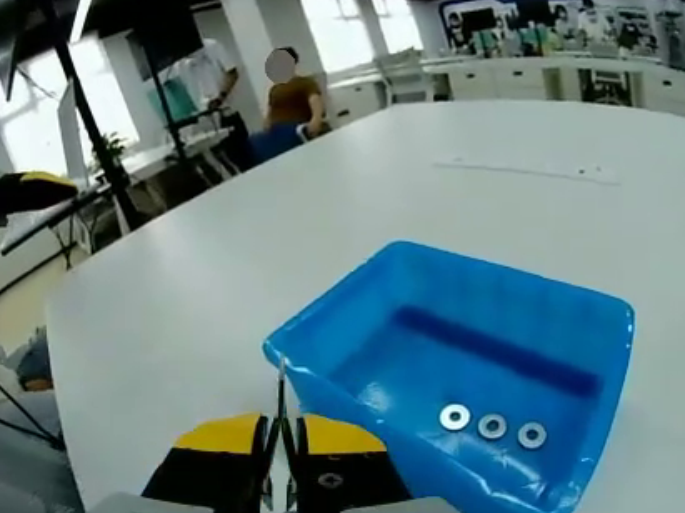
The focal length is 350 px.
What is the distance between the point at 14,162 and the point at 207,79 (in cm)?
281.2

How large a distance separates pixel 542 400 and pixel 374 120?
3.064 feet

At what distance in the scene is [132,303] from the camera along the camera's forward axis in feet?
1.163

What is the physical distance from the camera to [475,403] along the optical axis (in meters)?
0.174

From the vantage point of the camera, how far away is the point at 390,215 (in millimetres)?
404

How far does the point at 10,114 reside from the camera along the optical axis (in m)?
2.437

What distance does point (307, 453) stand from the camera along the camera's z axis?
0.257ft

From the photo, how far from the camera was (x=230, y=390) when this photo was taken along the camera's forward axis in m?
0.222

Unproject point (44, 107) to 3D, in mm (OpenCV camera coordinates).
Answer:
(-3405, -1779, 2734)

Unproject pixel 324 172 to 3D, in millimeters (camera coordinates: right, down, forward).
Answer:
(-31, -150, 617)

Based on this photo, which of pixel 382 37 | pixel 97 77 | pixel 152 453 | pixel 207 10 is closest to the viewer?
pixel 152 453

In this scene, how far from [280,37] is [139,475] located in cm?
452.7

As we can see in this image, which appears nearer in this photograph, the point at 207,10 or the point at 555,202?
the point at 555,202

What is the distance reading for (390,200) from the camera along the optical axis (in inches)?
17.47

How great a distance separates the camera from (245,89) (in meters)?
4.253

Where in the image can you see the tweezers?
(282, 422)

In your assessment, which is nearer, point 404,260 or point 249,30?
point 404,260

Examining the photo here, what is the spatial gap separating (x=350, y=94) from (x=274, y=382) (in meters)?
3.411

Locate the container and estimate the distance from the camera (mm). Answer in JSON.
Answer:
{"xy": [407, 318], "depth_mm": 244}
